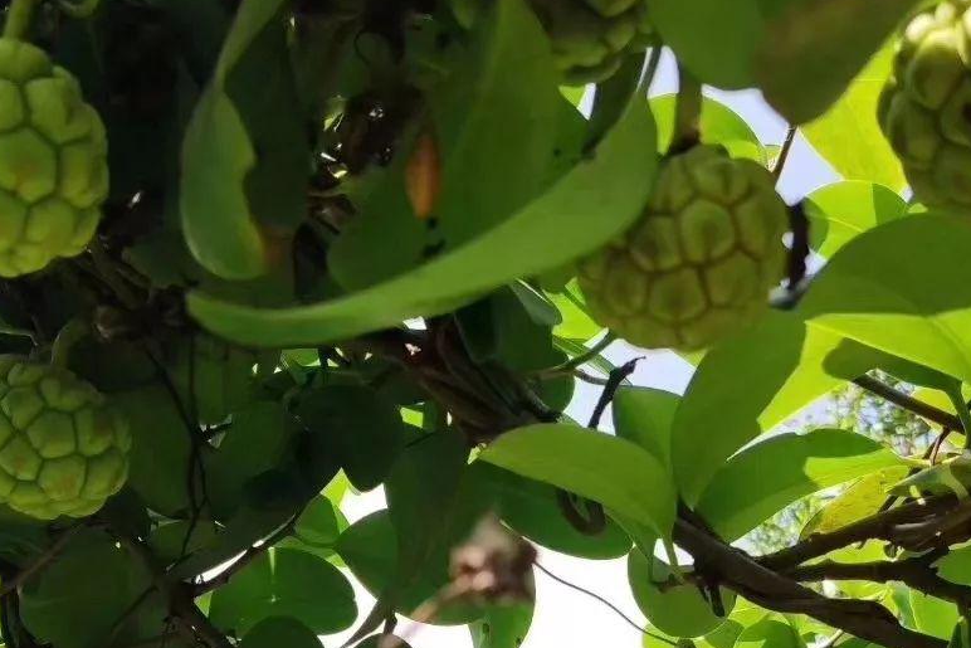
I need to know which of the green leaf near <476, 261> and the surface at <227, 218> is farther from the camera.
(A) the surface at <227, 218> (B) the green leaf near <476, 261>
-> A
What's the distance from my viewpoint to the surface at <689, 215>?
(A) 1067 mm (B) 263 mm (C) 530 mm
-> C
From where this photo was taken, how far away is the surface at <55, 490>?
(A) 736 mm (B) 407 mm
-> A
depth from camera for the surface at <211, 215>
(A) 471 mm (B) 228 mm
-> A
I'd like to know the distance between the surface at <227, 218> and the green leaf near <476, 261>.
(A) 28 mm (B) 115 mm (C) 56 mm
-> B
